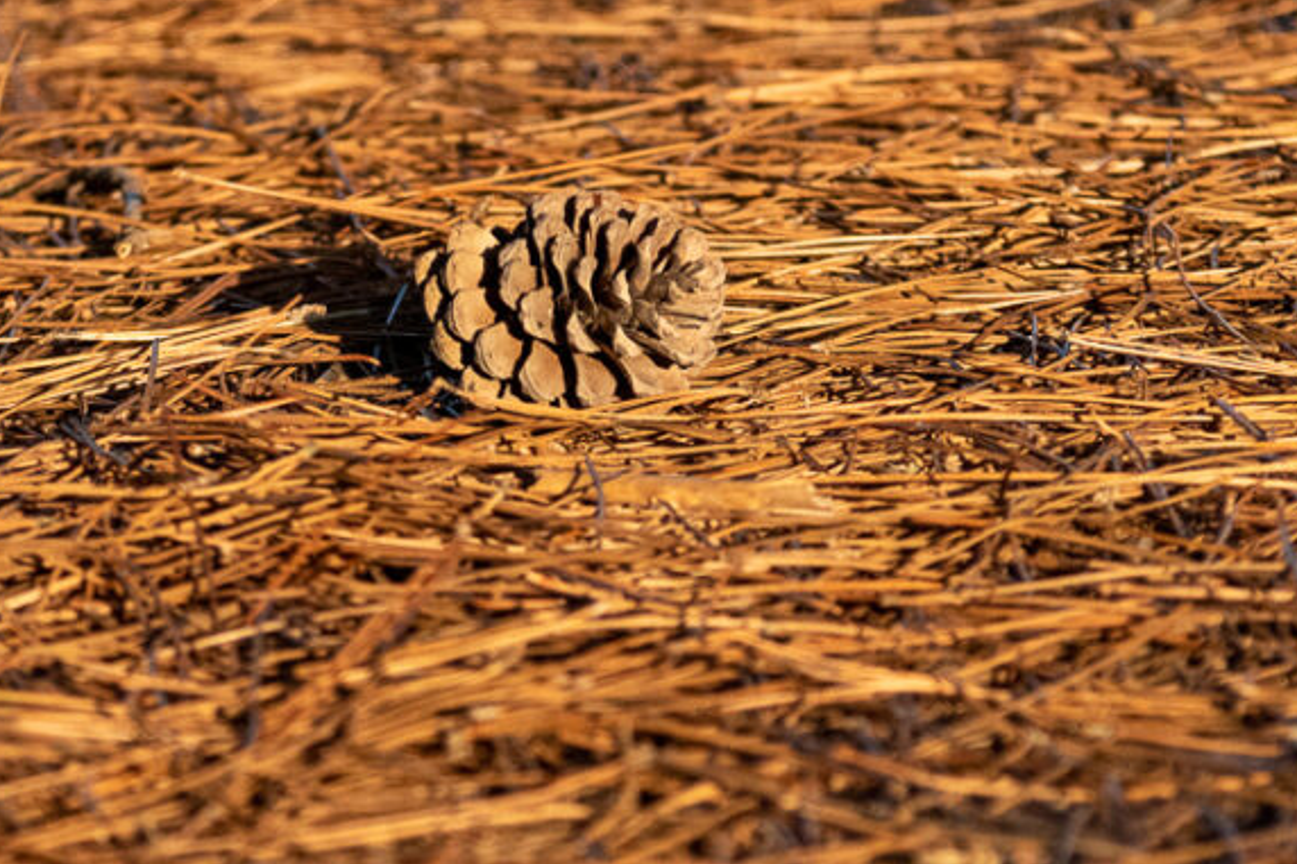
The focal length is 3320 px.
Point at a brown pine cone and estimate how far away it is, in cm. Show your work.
Location: (572, 302)
Opposite edges: (420, 307), (724, 293)
Span in the image = √((724 - 420)² + (307 - 293)²) = 304 px
True span ≈ 6.9 cm
Distance = focal length × true span / span in the image = 3320 × 6.9 / 304 = 75.4 cm
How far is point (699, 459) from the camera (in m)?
0.741
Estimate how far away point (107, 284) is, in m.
0.819
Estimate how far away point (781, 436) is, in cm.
74.7
